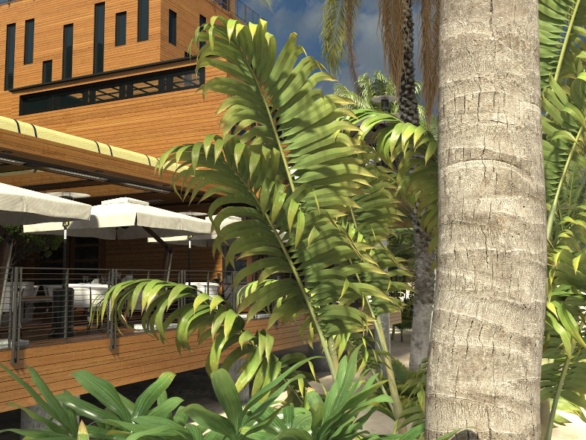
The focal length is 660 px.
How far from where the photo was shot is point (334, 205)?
3.98 meters

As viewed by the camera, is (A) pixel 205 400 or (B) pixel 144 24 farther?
(B) pixel 144 24

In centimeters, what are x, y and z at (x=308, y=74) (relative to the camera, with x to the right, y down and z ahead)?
(8, -81, 363)

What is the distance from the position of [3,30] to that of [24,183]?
22303mm

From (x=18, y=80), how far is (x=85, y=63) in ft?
14.0

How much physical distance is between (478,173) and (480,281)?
386mm

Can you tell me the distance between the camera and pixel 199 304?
3.63m

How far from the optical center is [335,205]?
3.98 m

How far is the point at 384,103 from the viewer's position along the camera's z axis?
16.8 meters

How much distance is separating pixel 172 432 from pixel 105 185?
15345 mm

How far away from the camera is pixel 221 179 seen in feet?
12.1

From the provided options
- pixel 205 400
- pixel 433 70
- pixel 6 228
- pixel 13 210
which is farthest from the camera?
pixel 205 400

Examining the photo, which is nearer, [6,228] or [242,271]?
[242,271]

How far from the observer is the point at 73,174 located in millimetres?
13339

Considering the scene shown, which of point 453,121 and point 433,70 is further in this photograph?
point 433,70

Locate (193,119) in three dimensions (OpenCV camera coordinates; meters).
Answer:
(-2.77, -2.81, 18.38)

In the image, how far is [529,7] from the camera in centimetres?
246

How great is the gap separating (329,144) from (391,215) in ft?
8.30

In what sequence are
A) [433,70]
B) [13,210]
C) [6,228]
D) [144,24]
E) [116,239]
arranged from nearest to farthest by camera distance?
[13,210], [433,70], [6,228], [116,239], [144,24]

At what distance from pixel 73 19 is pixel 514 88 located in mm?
32596

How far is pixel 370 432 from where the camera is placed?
440 inches

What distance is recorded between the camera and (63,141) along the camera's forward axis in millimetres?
13268

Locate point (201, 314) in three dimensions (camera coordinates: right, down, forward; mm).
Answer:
(-490, 504, 3546)
